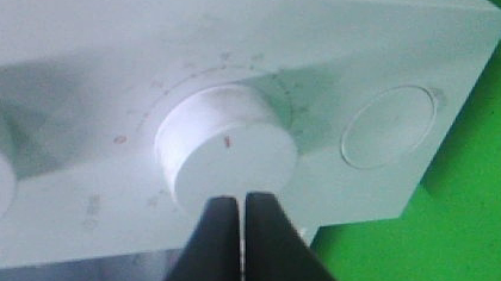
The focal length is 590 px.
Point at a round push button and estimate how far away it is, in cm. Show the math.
Position in the image: (389, 127)
Opposite edges: (348, 164), (429, 92)
Apparent size = sqrt((429 - 348)**2 + (164 - 92)**2) = 108 px
True size ~ 3.4 cm
Distance = focal length * true size / apparent size = 590 * 3.4 / 108 = 18.6 cm
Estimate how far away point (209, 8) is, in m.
0.141
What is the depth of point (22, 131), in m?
0.141
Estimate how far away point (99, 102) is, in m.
0.145
